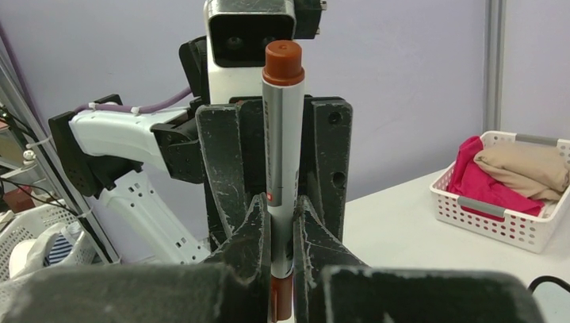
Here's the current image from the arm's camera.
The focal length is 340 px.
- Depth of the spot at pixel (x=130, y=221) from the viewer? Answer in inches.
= 19.4
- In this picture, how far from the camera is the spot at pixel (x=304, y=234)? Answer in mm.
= 98
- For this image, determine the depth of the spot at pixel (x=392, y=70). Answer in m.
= 0.798
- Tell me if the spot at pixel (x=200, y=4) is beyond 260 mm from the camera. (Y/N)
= Y
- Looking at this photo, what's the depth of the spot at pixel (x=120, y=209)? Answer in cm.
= 48.6
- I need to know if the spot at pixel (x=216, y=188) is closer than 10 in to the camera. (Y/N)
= Y
